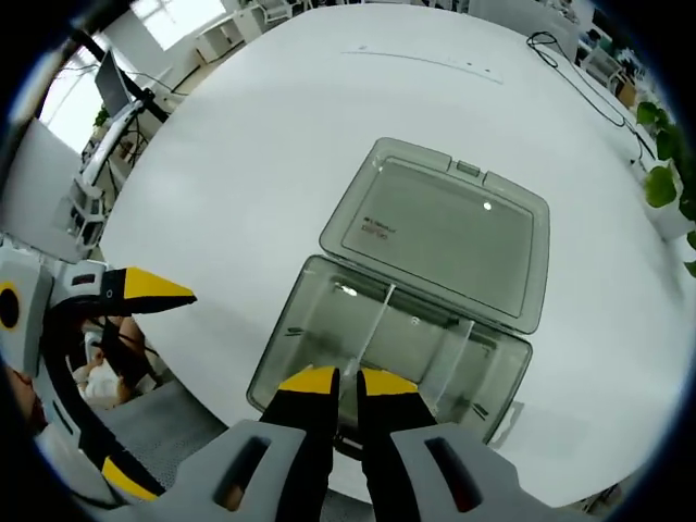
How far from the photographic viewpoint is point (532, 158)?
0.181 metres

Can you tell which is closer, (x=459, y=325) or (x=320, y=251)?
(x=459, y=325)

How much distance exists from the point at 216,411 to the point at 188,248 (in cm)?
19.2

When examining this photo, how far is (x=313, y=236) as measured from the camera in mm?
202

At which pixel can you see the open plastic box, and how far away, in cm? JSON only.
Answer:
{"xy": [285, 332], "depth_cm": 14.9}

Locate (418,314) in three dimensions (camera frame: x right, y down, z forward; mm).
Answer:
(53, 37, 168)

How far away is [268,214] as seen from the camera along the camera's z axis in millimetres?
218

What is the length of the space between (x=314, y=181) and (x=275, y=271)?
0.097m

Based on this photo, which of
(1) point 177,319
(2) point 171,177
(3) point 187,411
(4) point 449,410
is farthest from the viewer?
(2) point 171,177

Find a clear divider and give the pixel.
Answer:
(370,318)

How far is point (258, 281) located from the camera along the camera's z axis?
7.96 inches

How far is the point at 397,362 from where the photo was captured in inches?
6.41

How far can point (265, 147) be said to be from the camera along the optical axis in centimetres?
24.6

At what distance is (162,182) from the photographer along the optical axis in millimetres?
290

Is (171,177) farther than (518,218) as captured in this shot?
Yes

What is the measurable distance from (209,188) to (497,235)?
32.4 centimetres

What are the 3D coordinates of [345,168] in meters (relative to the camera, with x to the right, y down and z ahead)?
(-0.004, -0.098, 0.215)

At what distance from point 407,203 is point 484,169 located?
0.352ft

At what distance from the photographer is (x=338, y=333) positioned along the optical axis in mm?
176

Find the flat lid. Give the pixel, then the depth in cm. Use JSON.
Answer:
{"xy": [435, 228], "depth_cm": 15.9}
